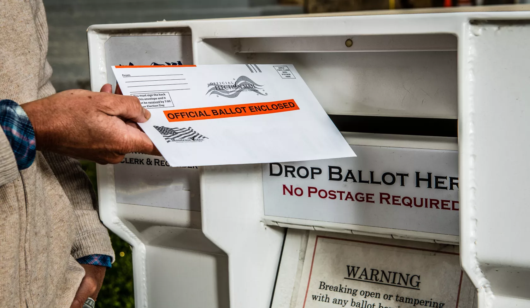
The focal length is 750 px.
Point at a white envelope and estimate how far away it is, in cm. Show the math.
Location: (231, 113)
Edges: (123, 92), (345, 140)
Span in the image = √((345 − 123)² + (140 − 92)²) = 227 px
True span ≈ 25.5 cm
Distance from the camera = focal length × true span ÷ span in the image = 750 × 25.5 ÷ 227 = 84.3 cm
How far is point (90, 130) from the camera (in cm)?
76.9
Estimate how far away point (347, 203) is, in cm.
93.4
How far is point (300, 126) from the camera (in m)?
0.862
